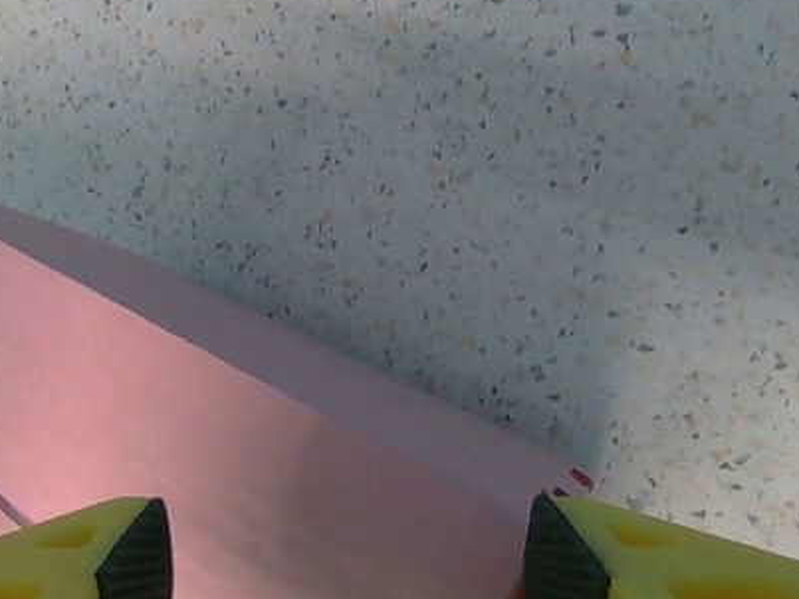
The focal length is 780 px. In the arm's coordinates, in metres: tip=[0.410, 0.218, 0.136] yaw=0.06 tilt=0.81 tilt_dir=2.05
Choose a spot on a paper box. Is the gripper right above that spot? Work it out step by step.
Paper box: at (349, 512)
Spot straight below the gripper: (412, 521)
Error right in the picture ~ -0.010 m
Error up in the picture ~ 0.002 m
Picture right, in the arm's axes = (cos(yaw), sin(yaw)) = (cos(0.06), sin(0.06)) = (0.998, 0.060)
Picture up, in the arm's axes = (-sin(yaw), cos(yaw)) = (-0.060, 0.998)
Move = error right * picture right + error up * picture up = -0.010 * (0.998, 0.060) + 0.002 * (-0.060, 0.998) = (-0.010, 0.001) m
Target = tip + move = (0.410, 0.218) + (-0.010, 0.001) = (0.400, 0.219) m
Length of the move = sqrt((-0.010)**2 + 0.001**2) = 0.010 m
Lined up (within 0.02 m)? 0.010 < 0.02, so yes
